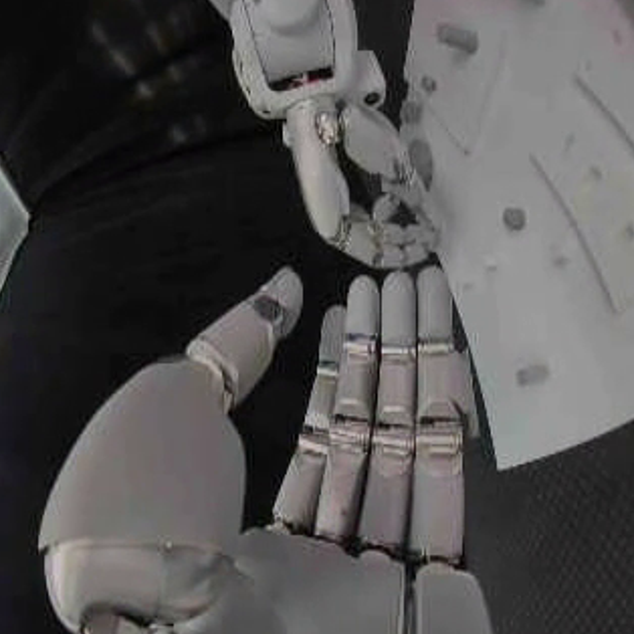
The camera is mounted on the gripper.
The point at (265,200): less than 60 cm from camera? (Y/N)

N

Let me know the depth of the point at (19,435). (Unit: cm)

Roughly 50.9 cm from the viewpoint.

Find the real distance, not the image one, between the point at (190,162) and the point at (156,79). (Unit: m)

They're about 0.378 m apart.

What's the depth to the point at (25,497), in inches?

The point at (25,497) sits about 16.1 in away.

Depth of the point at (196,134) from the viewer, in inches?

46.9 in or so.

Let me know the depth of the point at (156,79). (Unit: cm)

Around 93.4 cm.

